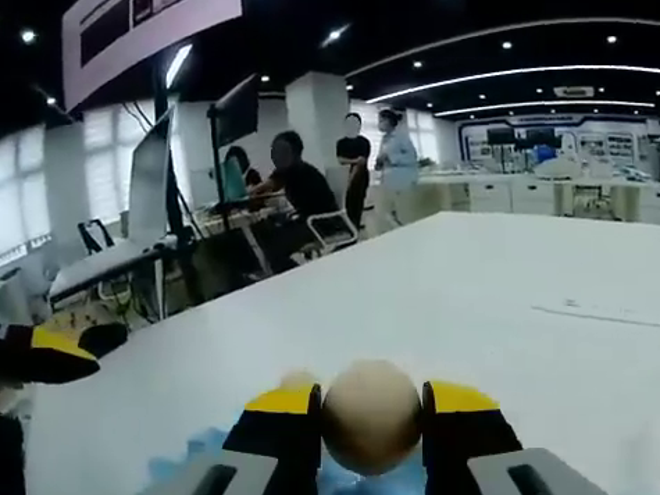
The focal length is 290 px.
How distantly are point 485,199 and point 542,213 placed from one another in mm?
541

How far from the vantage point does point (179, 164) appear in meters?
3.952

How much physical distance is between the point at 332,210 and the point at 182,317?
1.745 metres

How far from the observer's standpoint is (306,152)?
4.311 metres

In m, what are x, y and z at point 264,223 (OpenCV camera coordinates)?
(-0.493, -0.180, 2.166)

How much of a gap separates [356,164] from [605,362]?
3.288 m

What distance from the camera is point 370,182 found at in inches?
135.57

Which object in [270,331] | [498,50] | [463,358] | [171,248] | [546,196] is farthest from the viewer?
[498,50]

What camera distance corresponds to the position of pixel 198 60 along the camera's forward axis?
3127mm

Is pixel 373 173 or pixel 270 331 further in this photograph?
pixel 373 173

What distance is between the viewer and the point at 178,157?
3.927 m

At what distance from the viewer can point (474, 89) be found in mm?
4630

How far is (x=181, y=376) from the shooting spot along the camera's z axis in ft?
0.916

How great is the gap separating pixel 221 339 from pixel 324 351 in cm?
14.8

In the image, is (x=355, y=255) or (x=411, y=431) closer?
(x=411, y=431)

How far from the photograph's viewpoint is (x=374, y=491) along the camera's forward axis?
0.338 feet

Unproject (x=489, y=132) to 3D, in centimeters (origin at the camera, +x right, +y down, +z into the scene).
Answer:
(300.5, -224.0, 472.4)

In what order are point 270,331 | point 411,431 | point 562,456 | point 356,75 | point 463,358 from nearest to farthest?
point 411,431, point 562,456, point 463,358, point 270,331, point 356,75

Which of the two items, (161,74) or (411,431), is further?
(161,74)

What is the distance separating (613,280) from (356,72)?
4.889 m

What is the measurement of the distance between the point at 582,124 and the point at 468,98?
94.74 inches

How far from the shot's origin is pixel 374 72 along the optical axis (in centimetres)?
453.4

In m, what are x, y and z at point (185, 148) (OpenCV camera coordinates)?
(-2.278, -1.502, 3.968)
